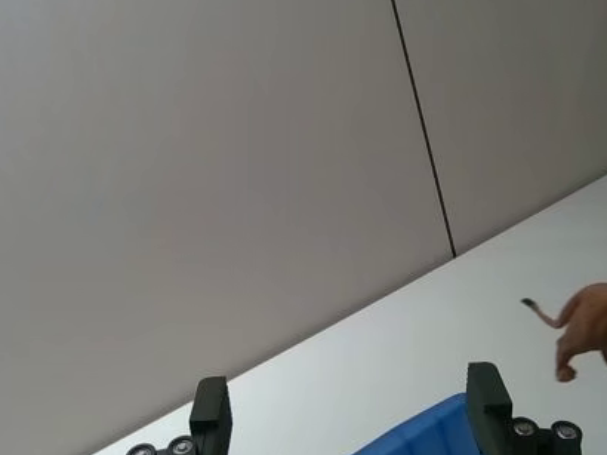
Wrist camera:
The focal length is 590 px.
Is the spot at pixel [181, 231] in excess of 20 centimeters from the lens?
yes
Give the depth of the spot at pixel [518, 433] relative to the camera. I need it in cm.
Seen from the camera, the spot at pixel [518, 433] lies at a depth of 15.3 centimeters.
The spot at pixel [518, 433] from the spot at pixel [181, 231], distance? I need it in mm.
A straight line from the spot at pixel [518, 433] to the spot at pixel [181, 231] would be 397 millimeters long.
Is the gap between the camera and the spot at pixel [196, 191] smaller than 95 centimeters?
yes
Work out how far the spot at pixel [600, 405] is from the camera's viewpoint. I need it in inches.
Relative to the camera, the spot at pixel [600, 405] sits at a depth of 15.7 inches.
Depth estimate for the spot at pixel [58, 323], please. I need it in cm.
Looking through the camera, the spot at pixel [58, 323] is about 47.8 centimeters away.
